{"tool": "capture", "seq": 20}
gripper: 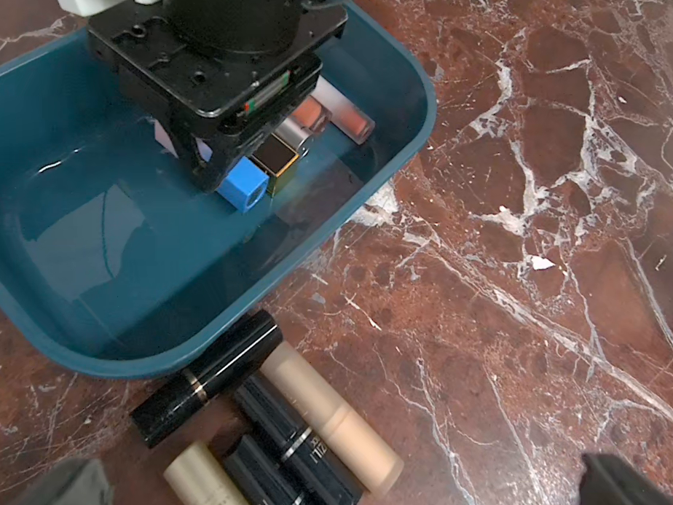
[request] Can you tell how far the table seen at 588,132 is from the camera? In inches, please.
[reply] 15.9
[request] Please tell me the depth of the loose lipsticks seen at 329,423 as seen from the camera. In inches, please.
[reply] 10.0
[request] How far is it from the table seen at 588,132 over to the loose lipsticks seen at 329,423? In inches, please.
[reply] 12.4
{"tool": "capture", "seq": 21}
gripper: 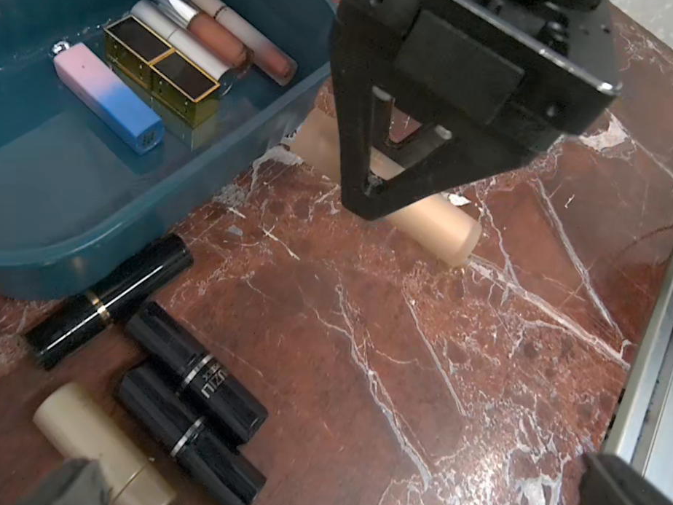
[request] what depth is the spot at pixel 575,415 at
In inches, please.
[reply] 11.7
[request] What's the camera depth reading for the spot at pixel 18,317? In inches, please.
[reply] 9.2
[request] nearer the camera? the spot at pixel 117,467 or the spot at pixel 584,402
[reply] spot at pixel 117,467
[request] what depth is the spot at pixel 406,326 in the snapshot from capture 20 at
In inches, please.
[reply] 11.8
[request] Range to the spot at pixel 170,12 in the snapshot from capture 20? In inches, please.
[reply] 7.4
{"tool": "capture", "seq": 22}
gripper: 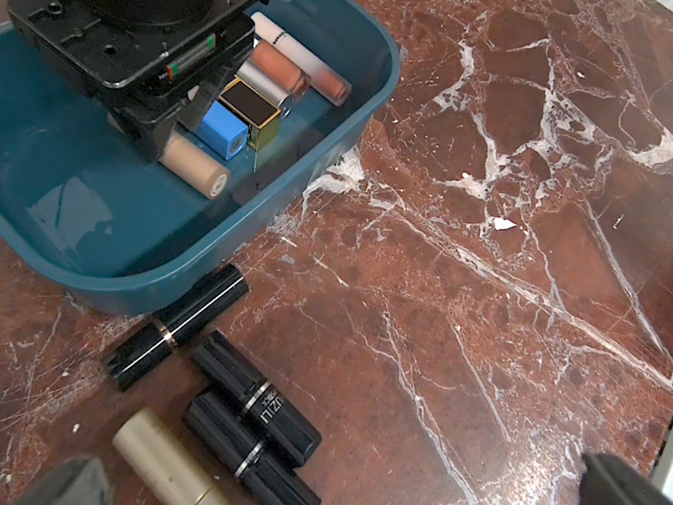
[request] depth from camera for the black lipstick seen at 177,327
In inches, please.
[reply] 10.2
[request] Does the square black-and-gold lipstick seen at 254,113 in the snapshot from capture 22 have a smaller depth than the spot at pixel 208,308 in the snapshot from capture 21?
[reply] no
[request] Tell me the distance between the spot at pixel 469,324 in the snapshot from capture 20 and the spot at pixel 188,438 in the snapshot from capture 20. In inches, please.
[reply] 6.8
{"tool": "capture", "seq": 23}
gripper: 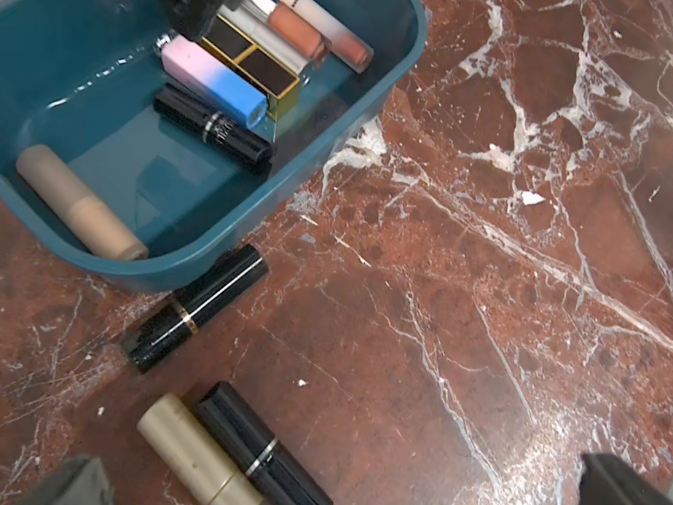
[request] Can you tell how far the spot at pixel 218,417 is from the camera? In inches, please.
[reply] 9.4
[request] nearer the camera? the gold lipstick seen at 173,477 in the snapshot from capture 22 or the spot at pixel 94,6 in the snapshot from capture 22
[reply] spot at pixel 94,6 in the snapshot from capture 22
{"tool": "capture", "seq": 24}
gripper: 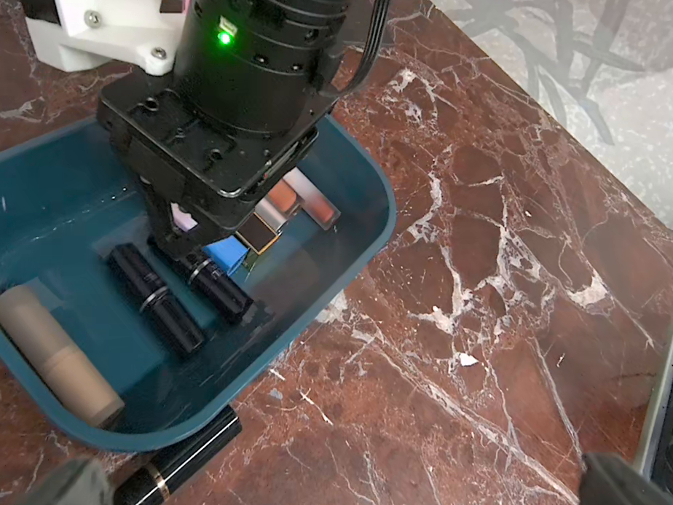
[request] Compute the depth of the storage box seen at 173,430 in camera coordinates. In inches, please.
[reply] 8.7
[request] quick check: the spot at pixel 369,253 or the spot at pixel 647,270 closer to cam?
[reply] spot at pixel 369,253
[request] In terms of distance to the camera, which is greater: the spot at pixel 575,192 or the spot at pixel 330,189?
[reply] spot at pixel 575,192
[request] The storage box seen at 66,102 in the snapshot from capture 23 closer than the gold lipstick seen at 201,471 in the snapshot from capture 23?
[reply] no
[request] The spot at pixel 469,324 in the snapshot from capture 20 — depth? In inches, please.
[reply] 12.2
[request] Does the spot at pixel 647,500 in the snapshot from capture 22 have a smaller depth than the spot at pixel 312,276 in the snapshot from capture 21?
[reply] yes
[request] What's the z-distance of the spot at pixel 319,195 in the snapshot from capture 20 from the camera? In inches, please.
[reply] 12.5
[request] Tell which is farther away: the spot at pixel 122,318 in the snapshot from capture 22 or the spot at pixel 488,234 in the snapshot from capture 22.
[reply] spot at pixel 488,234 in the snapshot from capture 22
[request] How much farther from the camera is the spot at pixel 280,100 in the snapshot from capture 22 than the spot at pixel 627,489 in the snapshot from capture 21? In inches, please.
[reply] 9.6
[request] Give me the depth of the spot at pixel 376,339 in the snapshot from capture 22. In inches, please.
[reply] 11.7
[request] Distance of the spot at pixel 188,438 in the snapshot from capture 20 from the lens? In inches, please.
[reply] 10.0
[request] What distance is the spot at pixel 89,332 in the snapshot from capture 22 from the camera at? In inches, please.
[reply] 10.4
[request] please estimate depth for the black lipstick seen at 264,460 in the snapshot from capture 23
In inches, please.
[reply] 9.2
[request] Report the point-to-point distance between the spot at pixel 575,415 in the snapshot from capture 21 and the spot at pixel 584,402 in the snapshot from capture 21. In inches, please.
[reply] 0.5
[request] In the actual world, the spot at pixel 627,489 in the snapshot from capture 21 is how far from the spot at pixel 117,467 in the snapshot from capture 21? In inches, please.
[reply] 7.4
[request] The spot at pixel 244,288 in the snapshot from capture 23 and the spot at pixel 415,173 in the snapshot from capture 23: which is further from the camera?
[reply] spot at pixel 415,173 in the snapshot from capture 23
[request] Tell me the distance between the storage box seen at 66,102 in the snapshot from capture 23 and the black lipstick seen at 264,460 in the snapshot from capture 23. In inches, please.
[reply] 9.0
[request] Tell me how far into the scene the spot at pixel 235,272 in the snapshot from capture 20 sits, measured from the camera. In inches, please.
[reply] 11.3
